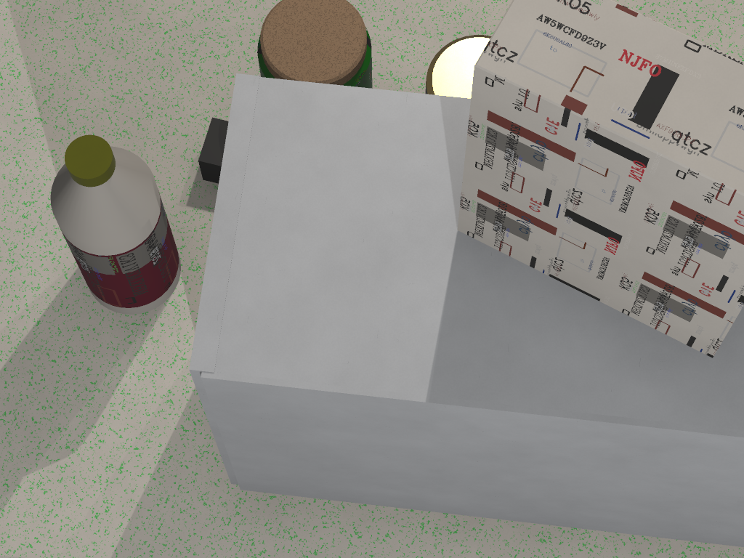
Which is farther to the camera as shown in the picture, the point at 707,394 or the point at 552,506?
the point at 552,506

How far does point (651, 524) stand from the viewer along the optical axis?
1181 mm

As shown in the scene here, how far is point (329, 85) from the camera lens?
40.47 inches

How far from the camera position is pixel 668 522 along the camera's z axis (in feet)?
3.827

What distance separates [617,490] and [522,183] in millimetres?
287

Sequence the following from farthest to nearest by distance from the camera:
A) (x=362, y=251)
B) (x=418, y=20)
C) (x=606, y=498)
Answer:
(x=418, y=20) → (x=606, y=498) → (x=362, y=251)

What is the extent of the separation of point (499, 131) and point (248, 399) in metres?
0.245

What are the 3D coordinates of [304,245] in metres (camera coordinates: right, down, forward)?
(-0.039, -0.019, 0.994)

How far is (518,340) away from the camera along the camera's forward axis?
974 millimetres

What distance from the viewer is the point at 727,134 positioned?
0.788 m

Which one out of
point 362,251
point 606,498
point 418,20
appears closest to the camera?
point 362,251

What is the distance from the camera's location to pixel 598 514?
46.09 inches

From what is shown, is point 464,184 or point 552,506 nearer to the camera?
point 464,184

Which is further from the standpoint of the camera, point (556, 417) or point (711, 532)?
point (711, 532)

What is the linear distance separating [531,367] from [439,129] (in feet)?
0.499

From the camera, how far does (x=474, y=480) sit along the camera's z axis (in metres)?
1.121

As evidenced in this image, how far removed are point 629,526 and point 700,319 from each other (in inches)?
11.89

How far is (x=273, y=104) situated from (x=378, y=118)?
6.2 centimetres

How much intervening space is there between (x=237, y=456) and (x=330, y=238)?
0.207 m

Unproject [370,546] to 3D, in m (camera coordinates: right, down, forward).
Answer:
(-0.001, 0.185, 1.214)

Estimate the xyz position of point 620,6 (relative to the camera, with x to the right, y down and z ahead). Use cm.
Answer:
(11.5, -12.6, 81.0)

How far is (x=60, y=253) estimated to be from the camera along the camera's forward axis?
128.9 centimetres

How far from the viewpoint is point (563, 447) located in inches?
40.06
